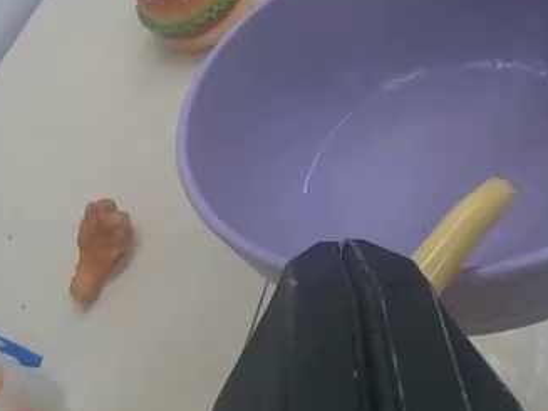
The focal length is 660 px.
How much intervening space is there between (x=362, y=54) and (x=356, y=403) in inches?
6.59

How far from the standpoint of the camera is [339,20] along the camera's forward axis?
208 mm

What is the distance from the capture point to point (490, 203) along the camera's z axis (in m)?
0.11

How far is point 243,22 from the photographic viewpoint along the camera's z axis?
7.75 inches

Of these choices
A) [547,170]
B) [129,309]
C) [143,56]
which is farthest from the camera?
[143,56]

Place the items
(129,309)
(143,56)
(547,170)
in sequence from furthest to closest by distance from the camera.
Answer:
(143,56) > (129,309) > (547,170)

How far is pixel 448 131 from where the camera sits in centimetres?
19.9

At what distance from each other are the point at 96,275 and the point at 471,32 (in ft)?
0.94

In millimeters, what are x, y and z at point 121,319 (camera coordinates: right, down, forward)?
(-91, 68, 395)

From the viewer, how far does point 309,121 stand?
210 mm

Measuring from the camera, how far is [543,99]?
19.1 centimetres

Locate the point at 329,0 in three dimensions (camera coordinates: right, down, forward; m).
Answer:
(0.017, -0.063, 0.205)

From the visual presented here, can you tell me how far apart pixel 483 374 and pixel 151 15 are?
492 millimetres

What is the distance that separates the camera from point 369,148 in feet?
0.68

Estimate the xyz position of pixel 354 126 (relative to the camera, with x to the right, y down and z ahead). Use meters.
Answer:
(0.026, -0.025, 0.213)

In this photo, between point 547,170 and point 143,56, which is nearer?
point 547,170

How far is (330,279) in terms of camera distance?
0.08 m

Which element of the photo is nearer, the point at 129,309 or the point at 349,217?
the point at 349,217

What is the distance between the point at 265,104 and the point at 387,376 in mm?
147

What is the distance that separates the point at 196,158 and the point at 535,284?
0.313 feet

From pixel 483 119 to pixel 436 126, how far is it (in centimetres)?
1.4

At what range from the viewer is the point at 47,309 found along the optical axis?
0.42 metres
